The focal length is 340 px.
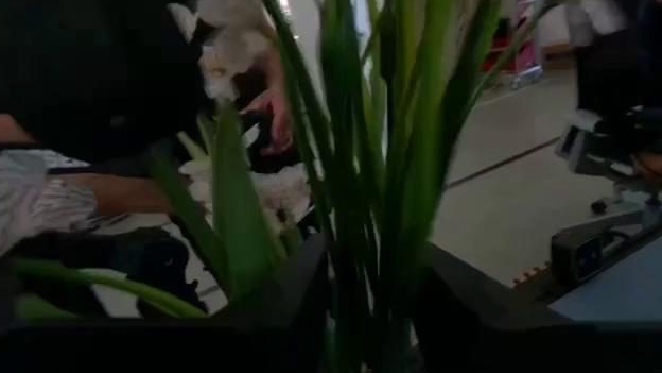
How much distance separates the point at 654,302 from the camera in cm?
33.4

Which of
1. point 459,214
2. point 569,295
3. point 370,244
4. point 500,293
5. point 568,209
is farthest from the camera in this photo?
point 459,214

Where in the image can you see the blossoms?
(230, 43)

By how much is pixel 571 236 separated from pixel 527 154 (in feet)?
8.405

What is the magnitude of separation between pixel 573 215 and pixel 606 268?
5.550ft

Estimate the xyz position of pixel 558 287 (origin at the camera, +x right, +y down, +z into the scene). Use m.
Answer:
(0.255, 0.113, 0.381)

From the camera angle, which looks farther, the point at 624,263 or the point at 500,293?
the point at 624,263

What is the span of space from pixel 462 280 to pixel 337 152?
0.140 feet

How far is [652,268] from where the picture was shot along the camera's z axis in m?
0.371

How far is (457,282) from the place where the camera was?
0.242ft

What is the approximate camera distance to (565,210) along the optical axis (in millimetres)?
1836

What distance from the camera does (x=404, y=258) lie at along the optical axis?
0.286 feet

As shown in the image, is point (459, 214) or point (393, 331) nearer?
point (393, 331)

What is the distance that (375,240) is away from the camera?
0.295 ft

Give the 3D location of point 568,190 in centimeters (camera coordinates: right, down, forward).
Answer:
(139.1, 2.5, 199.7)

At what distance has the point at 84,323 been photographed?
0.035 metres

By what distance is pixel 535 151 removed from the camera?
2585 mm

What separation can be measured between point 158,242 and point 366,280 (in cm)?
40.8
